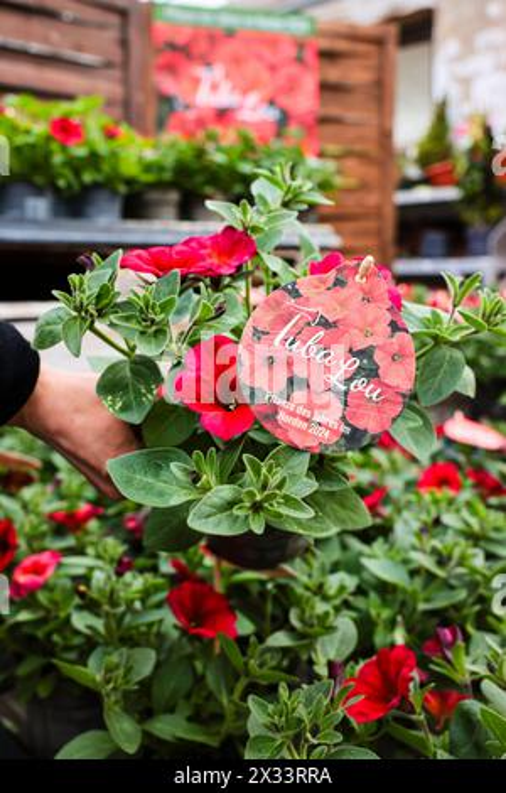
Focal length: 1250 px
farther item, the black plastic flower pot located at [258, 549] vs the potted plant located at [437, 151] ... potted plant
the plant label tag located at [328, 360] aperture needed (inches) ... 4.4
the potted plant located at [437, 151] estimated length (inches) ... 11.0
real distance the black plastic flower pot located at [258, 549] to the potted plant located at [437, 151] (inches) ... 138.5
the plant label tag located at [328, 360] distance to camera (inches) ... 31.1
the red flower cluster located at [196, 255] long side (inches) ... 3.6
